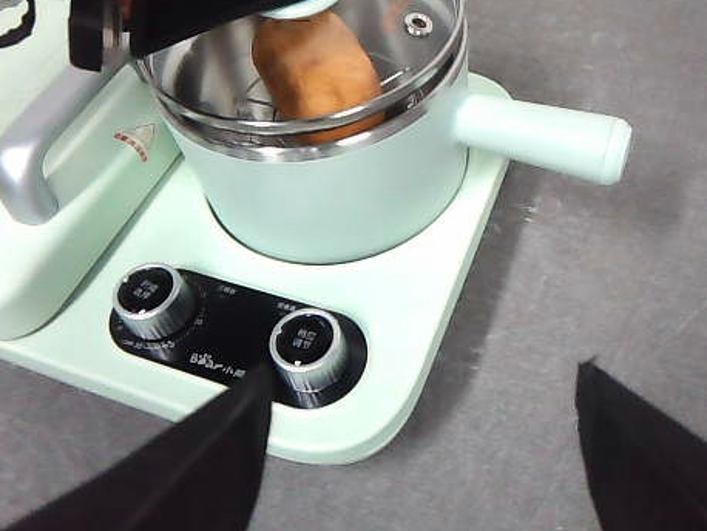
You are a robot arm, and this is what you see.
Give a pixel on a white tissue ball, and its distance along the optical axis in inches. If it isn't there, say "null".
null

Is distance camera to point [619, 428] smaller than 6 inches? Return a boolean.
true

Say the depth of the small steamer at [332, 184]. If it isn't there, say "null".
12.5 inches

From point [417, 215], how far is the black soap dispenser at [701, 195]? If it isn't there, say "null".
null

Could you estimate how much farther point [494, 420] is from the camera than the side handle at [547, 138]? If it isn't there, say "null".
1.9 inches

